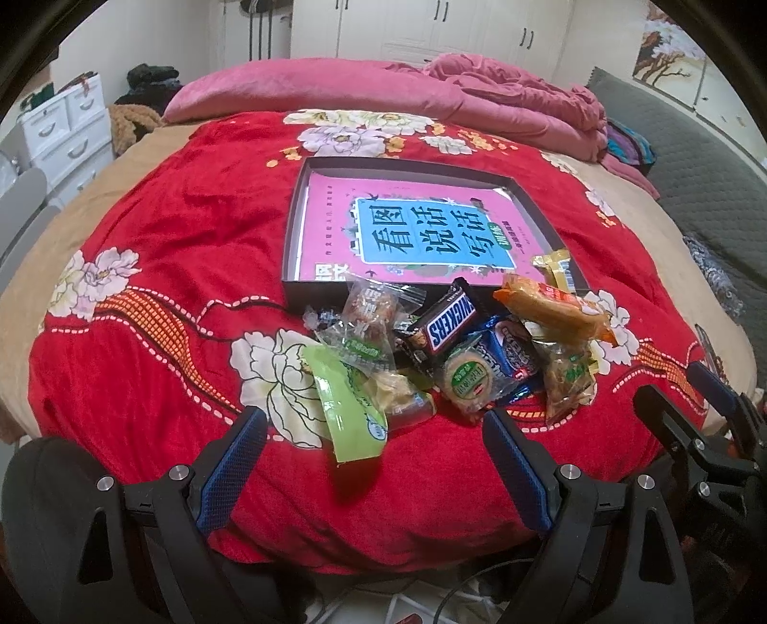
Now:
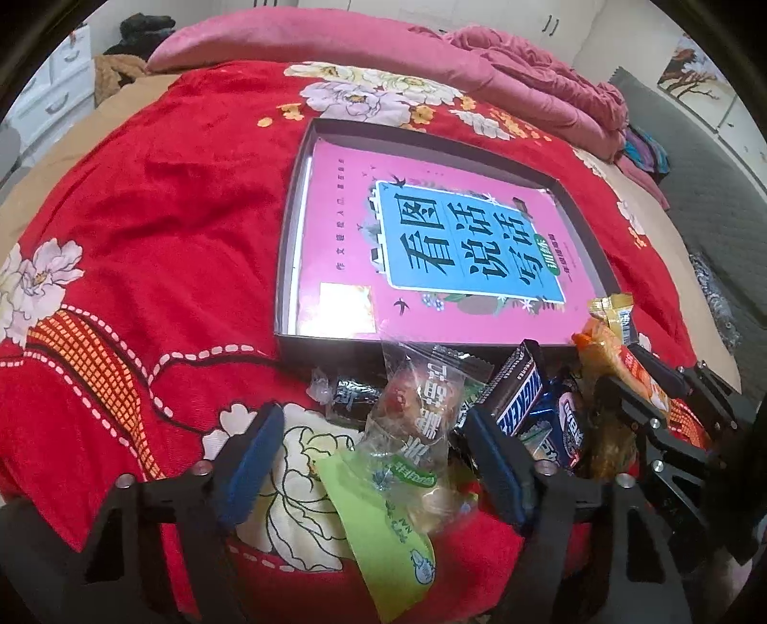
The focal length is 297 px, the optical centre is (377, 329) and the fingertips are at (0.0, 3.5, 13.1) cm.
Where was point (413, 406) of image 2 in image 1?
[360, 304]
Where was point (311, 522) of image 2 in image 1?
[300, 406]
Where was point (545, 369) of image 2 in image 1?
[478, 300]
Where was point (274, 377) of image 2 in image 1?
[281, 314]
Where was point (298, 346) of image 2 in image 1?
[297, 290]
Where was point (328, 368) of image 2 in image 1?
[316, 306]
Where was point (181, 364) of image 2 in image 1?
[221, 306]
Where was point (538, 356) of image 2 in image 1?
[468, 290]
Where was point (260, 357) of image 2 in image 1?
[272, 303]
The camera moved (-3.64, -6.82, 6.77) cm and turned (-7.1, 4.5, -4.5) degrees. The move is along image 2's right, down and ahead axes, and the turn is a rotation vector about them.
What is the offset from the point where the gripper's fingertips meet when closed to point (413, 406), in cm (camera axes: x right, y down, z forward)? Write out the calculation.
In image 1: (360, 304)
Lens distortion: small
Corrected for the turn = (360, 304) rotated by (7.1, -4.5, 4.5) degrees = (339, 264)
Disparity in y = 264 - 406 = -142 px
Pixels from centre = 264 - 329 = -65 px
Depth = (focal length * move down - pixels from centre * move ahead) / disparity = (297 * (-6.82) - (-65) * 6.77) / (-142) = (-2025.54 - (-440.05)) / (-142) = -1585.49 / (-142) = 11.2 cm
Right of the camera = (x - centre x) * depth / focal length = (413 - 377) * 11.2 / 297 = 1.4 cm
Down from the camera = (y - centre y) * depth / focal length = (406 - 329) * 11.2 / 297 = 2.9 cm
From the fingertips = (right, down, depth) - fingertips = (1.4, 2.9, 11.2) - (0.0, 3.5, 13.1) = (1.4, -0.6, -1.9) cm
Would the fingertips close on that exact spot? yes
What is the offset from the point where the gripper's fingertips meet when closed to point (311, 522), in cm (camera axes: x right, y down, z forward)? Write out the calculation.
In image 1: (300, 406)
Lens distortion: too large to triangulate
Estimated depth ~ 11.5 cm
Right of the camera ~ -3.1 cm
Down from the camera ~ 9.0 cm
From the fingertips = (right, down, depth) - fingertips = (-3.1, 9.0, 11.5) - (0.0, 3.5, 13.1) = (-3.1, 5.5, -1.6) cm
Would the fingertips close on that exact spot? no
